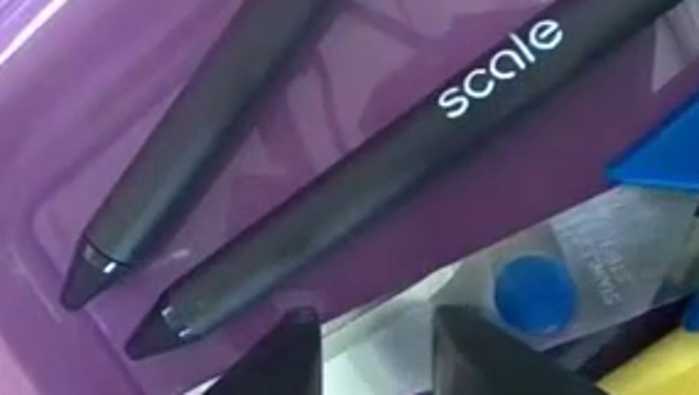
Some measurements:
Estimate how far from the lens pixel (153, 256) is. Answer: 127 mm
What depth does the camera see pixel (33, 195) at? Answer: 135 mm
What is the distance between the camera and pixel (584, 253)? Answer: 103 mm
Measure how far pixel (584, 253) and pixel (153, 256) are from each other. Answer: 66 mm
